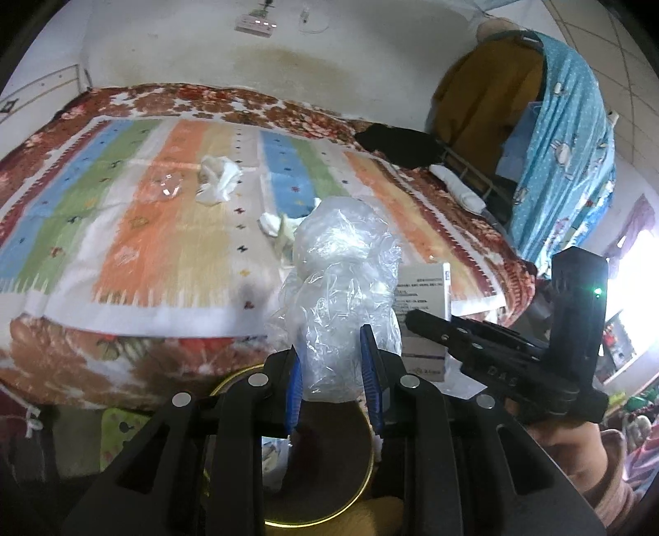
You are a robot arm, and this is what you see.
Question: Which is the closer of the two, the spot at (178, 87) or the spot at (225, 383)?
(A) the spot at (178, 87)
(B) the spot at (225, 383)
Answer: (B)

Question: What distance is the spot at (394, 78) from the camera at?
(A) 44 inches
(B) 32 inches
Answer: (A)

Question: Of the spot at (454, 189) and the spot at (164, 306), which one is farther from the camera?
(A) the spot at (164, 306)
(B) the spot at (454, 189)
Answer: (B)

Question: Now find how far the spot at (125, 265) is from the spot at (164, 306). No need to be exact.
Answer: 4 inches

